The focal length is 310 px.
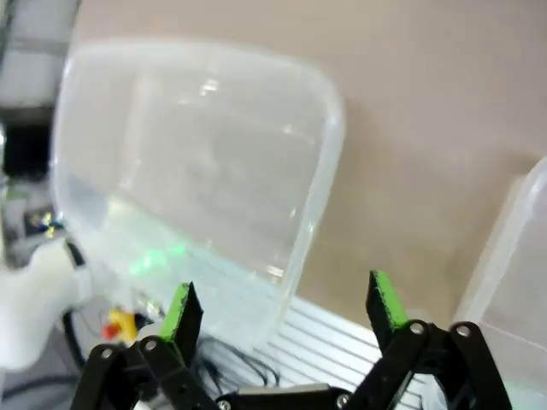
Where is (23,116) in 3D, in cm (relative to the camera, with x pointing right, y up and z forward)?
(-113.2, 42.8, 102.1)

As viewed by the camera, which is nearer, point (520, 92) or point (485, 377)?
point (485, 377)

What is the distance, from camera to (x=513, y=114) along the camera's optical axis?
19.1 centimetres

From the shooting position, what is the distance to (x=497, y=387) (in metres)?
0.061

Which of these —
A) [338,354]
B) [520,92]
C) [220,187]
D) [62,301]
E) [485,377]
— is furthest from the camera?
[338,354]

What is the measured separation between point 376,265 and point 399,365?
197 millimetres

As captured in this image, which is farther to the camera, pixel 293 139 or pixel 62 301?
pixel 62 301

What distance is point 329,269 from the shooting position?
29.0 cm

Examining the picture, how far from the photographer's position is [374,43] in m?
0.233

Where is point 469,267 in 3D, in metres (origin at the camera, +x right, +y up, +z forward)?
(0.171, -0.049, 0.230)

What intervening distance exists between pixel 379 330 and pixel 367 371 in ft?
1.346

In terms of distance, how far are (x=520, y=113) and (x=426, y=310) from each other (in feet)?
0.641

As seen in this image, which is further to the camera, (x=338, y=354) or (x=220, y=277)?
(x=338, y=354)

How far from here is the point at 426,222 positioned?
242mm

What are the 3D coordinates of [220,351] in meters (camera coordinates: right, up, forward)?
(-0.108, -0.280, 0.569)

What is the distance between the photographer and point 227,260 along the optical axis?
0.341 metres

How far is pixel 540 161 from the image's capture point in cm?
18.7

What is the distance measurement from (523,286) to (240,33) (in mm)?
370

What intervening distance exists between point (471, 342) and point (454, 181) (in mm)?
180

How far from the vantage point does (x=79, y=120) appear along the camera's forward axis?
1.433 ft

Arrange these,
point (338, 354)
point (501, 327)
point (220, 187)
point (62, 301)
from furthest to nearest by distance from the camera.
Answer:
point (338, 354) → point (62, 301) → point (220, 187) → point (501, 327)

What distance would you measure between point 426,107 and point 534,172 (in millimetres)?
111

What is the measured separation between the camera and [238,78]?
0.295 meters
